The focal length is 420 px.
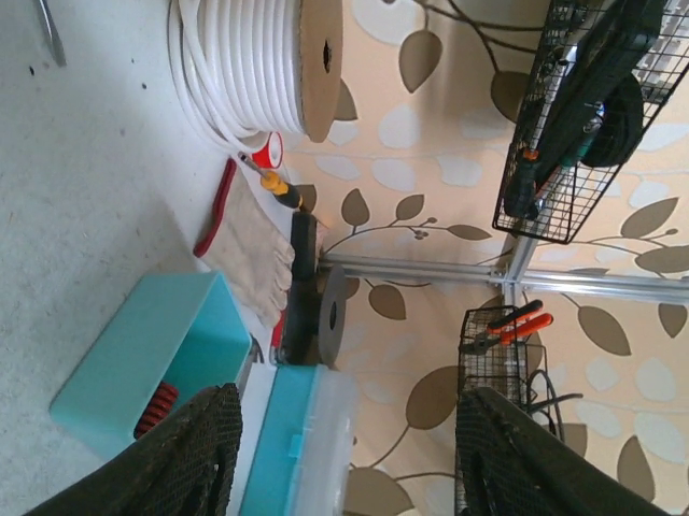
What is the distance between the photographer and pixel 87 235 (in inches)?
11.76

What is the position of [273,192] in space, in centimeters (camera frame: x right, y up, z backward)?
(-11.0, 10.0, -60.0)

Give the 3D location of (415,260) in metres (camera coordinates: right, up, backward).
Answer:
(0.138, 0.006, -0.911)

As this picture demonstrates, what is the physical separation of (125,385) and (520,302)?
766mm

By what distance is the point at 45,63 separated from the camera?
25.8 centimetres

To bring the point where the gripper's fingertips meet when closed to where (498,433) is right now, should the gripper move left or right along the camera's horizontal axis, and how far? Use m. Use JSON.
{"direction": "right", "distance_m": 0.026}

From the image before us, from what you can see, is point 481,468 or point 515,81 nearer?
point 481,468

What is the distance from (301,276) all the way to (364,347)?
8.81 inches

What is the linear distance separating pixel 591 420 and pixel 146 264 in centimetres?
76.3

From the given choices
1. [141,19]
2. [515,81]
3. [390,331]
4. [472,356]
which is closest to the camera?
[141,19]

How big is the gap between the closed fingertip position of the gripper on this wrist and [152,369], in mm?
231

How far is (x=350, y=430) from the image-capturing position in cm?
69.9

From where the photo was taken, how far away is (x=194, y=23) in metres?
0.35

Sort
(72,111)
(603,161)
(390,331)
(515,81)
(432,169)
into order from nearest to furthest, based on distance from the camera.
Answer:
(72,111) < (603,161) < (515,81) < (432,169) < (390,331)

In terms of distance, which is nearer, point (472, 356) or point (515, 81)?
point (515, 81)

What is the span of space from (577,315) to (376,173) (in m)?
0.51

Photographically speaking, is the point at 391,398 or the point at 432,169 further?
the point at 391,398

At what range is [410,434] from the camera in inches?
30.03

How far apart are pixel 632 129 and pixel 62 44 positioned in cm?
43.7

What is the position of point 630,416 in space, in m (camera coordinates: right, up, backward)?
(0.493, -0.271, -0.733)

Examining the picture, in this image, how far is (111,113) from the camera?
313mm

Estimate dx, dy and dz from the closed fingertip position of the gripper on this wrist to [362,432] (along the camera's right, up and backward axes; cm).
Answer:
(2.0, -28.1, -68.0)

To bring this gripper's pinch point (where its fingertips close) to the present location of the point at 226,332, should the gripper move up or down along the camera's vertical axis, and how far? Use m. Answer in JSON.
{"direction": "down", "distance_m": 0.034}

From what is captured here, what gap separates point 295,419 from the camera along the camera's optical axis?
64.6 centimetres

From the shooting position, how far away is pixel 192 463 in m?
0.07

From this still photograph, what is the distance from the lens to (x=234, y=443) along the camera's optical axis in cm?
9.1

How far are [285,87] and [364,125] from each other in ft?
0.83
